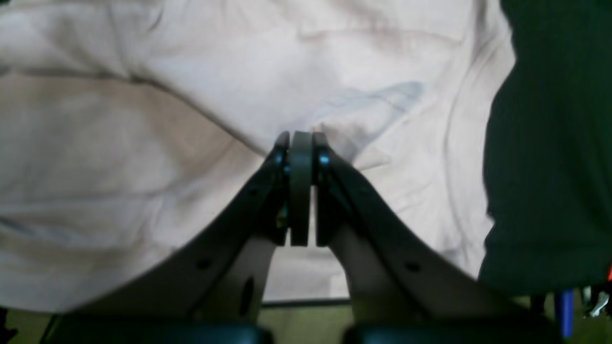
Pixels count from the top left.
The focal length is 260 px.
Looking at this photo, what's the depth of point (199, 92), in metres? Roughly is fine.
0.18 m.
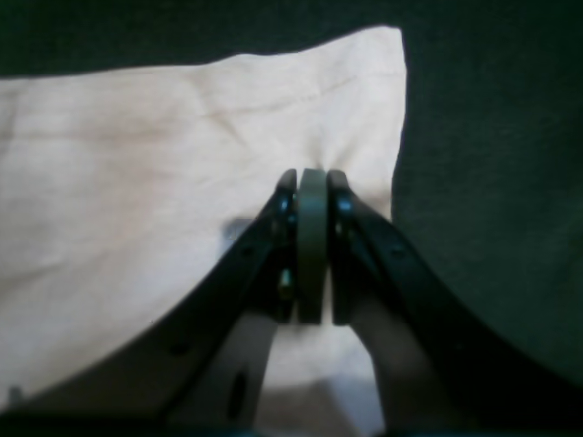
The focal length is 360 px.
Looking at this photo, what's the depth of point (365, 76), in metres? Roughly is fine.
0.12 m.
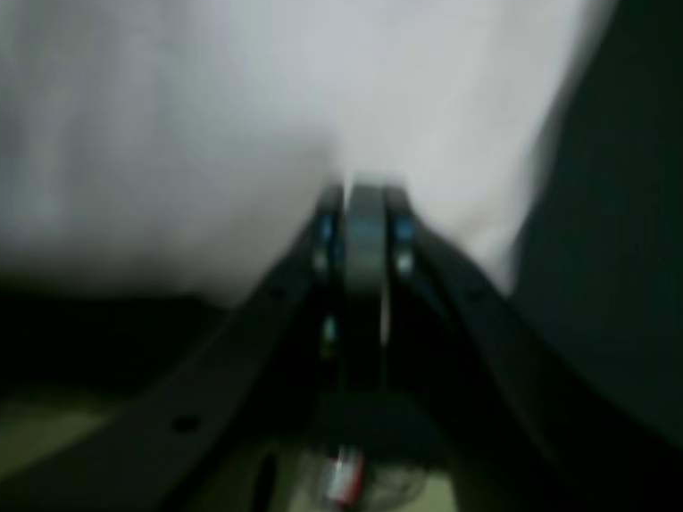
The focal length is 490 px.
Looking at this photo, what's the depth of point (227, 402), in metres? Roughly is fine.
0.06 m.
